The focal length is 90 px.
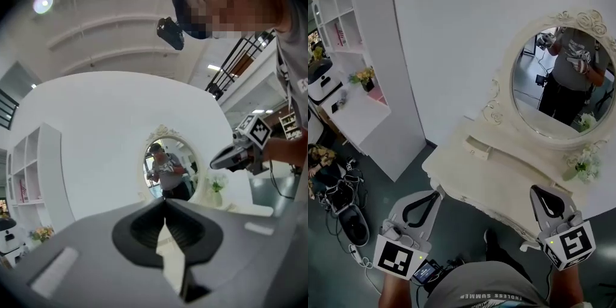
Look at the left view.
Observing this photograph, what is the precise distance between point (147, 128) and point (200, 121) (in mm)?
567

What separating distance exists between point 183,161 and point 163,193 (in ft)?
1.063

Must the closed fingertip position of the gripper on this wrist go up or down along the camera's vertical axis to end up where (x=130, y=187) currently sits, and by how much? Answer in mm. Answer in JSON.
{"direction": "down", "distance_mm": 195}

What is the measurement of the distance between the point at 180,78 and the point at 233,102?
127.42 inches

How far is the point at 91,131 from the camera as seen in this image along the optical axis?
734 mm

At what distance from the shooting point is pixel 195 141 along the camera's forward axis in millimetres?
772

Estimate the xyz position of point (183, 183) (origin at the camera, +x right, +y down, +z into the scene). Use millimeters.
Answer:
(250, 254, 736)

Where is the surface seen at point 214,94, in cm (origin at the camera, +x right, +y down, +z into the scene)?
(236.7, -242.1, 277.8)

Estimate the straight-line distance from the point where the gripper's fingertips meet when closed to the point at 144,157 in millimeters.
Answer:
589

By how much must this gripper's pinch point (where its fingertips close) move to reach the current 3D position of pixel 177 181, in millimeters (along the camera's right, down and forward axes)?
(183, 180, 625)

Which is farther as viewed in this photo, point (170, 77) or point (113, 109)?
point (170, 77)

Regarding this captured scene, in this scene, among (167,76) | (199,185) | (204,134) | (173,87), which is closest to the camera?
(199,185)

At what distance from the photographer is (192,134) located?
788 mm

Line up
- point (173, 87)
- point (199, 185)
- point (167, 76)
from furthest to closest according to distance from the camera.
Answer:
point (167, 76)
point (173, 87)
point (199, 185)

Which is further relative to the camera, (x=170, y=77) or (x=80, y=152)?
(x=170, y=77)

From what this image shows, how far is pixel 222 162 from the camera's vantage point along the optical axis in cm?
21.0

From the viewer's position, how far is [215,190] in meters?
0.591

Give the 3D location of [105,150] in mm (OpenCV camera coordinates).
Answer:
(-403, -27, 705)

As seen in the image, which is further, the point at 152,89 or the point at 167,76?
the point at 167,76

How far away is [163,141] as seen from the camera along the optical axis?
2.489 ft

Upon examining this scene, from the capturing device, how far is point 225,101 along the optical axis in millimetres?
2412

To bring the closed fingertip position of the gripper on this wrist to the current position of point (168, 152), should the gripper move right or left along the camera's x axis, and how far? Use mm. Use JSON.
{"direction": "right", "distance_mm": 102}

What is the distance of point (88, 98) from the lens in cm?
81.2

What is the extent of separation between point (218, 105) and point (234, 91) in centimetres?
236.0

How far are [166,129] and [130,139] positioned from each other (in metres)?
0.300

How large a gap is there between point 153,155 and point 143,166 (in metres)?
0.117

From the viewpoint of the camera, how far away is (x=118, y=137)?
0.726m
